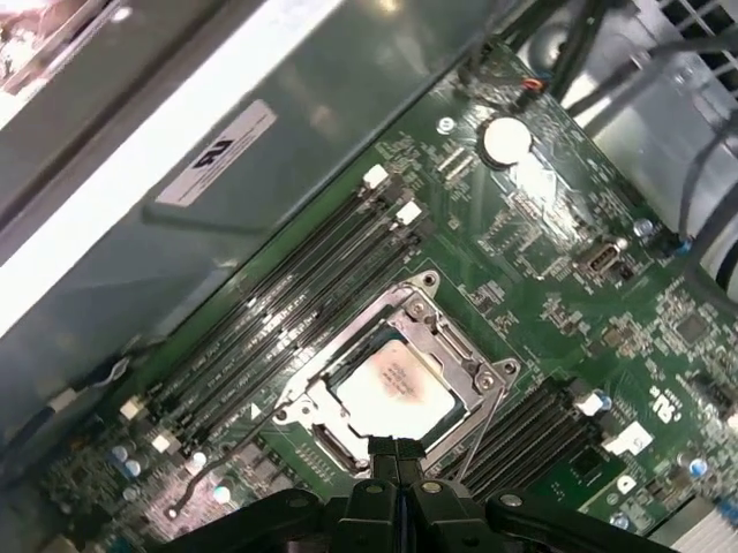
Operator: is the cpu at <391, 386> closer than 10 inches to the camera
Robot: yes
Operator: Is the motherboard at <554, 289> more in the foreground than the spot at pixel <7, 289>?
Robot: no
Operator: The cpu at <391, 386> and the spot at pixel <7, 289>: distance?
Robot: ~6.5 inches
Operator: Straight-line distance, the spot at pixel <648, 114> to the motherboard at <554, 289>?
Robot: About 3.9 inches.
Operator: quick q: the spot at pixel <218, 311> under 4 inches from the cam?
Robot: no
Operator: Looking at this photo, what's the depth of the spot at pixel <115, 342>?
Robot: 6.7 inches from the camera.
